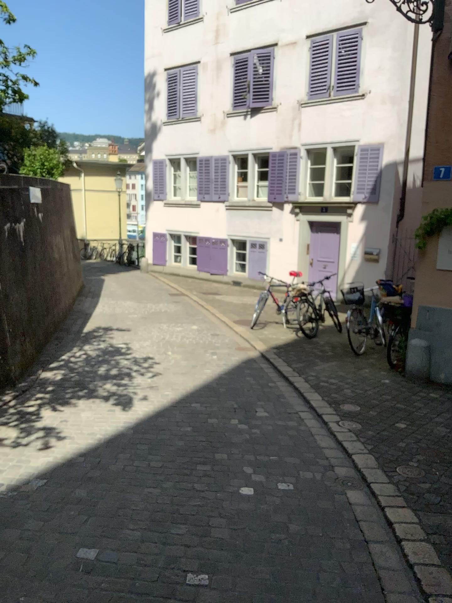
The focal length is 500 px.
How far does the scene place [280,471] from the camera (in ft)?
11.5

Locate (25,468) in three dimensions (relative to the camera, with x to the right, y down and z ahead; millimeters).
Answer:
(-1328, 1116, 3328)

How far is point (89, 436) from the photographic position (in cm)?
399

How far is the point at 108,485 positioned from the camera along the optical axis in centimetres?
314

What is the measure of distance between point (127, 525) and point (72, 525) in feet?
0.92

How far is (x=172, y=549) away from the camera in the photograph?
250 cm

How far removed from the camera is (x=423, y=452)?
12.8 ft

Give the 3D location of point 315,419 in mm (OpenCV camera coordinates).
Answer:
(815, 1101, 4641)

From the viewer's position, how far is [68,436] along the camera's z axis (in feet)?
13.0

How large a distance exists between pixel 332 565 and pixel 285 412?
7.76 feet

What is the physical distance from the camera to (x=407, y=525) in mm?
2822

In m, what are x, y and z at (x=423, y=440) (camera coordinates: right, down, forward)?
(1.62, 1.16, 4.14)

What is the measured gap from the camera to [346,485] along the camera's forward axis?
333 centimetres

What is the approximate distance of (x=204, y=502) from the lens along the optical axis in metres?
3.00
